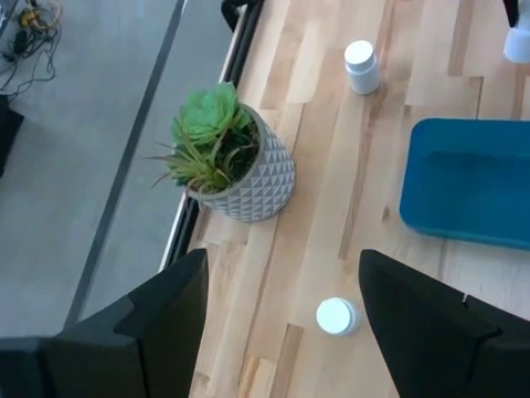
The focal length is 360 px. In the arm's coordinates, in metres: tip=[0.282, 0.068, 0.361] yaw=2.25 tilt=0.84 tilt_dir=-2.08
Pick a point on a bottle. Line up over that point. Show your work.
Bottle: at (337, 316)
Where the gripper would land: (379, 334)
Error right in the picture ≈ -0.035 m
Error up in the picture ≈ 0.014 m
Picture right, in the arm's axes = (cos(yaw), sin(yaw)) = (cos(2.25), sin(2.25)) = (-0.628, 0.778)
Picture up, in the arm's axes = (-sin(yaw), cos(yaw)) = (-0.778, -0.628)
Move = error right × picture right + error up × picture up = -0.035 × (-0.628, 0.778) + 0.014 × (-0.778, -0.628) = (0.011, -0.036) m
Goal = tip + move = (0.282, 0.068) + (0.011, -0.036) = (0.293, 0.032) m
Length of the move = √(0.011² + (-0.036)²) = 0.038 m
Lined up before the move (within 0.02 m)? 0.038 ≥ 0.02, so no
